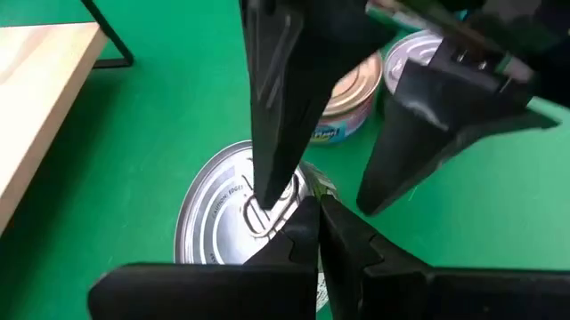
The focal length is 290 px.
Now determine: the spot at pixel (148, 93) or the spot at pixel (551, 35), which is farther from the camera?
The spot at pixel (148, 93)

How much extra depth does the spot at pixel (248, 93) have over the spot at pixel (90, 239) (cm)?
5.2 cm

Which of the two, the spot at pixel (242, 147) or the spot at pixel (411, 232), is further from the camera?
The spot at pixel (411, 232)

Camera-to-spot at pixel (27, 37) range (cm)?
25.5 cm

